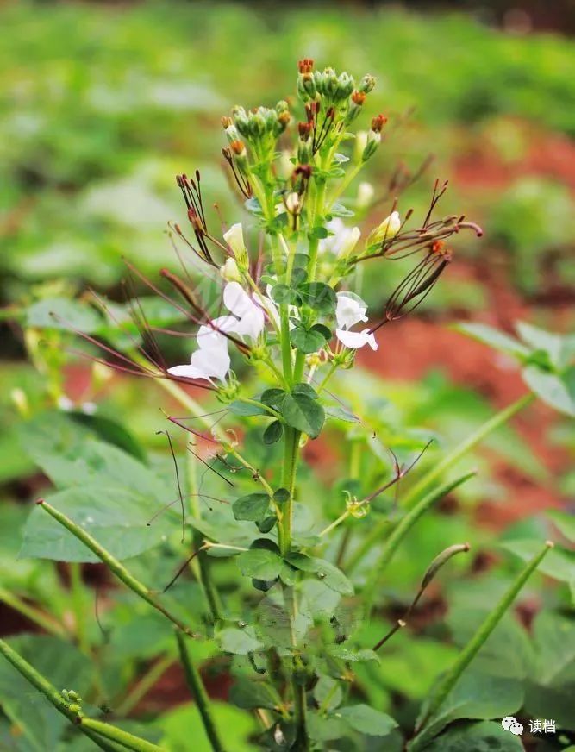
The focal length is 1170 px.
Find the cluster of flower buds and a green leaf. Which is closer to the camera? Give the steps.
Cluster of flower buds: pixel (261, 122), depth ≈ 35.5 cm
Green leaf: pixel (100, 522), depth ≈ 40.5 cm
Compare the depths: 35.5 < 40.5
Closer: cluster of flower buds
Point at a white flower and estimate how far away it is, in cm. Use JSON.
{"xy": [217, 338], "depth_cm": 37.5}
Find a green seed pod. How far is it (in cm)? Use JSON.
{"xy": [441, 561], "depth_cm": 38.7}
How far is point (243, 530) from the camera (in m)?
0.414
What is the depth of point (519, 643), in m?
0.468
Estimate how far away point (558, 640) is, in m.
0.478
